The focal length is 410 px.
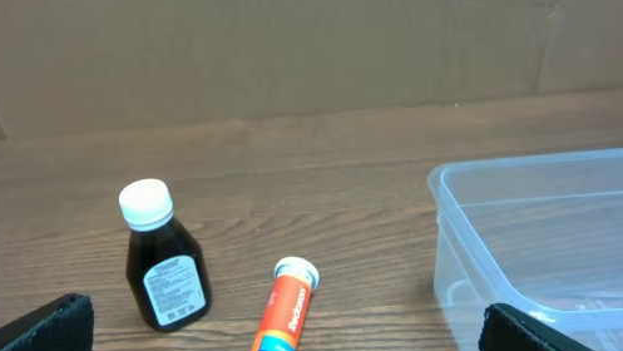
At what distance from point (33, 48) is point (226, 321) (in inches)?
19.13

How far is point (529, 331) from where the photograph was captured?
0.265 ft

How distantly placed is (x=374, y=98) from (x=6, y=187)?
0.505 meters

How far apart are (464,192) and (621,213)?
0.417 ft

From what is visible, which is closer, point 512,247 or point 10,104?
point 512,247

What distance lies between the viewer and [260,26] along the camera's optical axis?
54.2cm

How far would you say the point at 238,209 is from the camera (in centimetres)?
41.4

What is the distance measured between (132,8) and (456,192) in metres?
0.469

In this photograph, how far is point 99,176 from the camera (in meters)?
0.490

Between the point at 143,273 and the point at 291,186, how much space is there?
216 millimetres

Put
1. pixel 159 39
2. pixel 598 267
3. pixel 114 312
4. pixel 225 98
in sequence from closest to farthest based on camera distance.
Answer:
pixel 114 312 < pixel 598 267 < pixel 159 39 < pixel 225 98

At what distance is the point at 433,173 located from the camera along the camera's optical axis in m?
0.270

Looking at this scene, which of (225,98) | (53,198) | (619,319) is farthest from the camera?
(225,98)

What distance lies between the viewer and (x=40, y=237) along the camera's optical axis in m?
0.390

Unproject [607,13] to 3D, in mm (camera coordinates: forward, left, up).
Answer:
(572, -400, 220)

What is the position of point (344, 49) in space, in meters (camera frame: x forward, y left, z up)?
(0.568, -0.044, 0.175)

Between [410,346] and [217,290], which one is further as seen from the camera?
[217,290]

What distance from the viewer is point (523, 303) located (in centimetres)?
18.0

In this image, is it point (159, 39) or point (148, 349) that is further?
point (159, 39)

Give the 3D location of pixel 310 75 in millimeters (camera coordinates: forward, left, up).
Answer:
(583, 3, 142)

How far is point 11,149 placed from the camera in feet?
1.867

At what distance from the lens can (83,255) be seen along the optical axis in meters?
0.364

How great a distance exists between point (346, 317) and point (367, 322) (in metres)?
0.015
